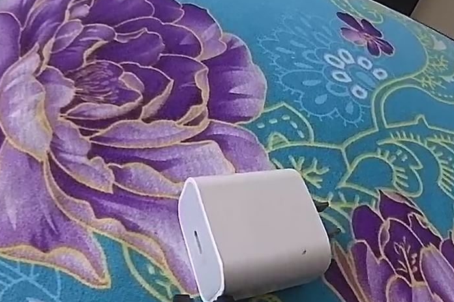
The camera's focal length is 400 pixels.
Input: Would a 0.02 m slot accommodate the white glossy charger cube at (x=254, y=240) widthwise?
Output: No.
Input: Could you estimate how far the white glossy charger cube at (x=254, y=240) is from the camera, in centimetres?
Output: 12.5 cm.
